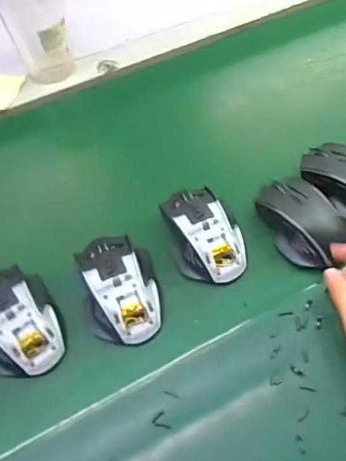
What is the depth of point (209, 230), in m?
0.505
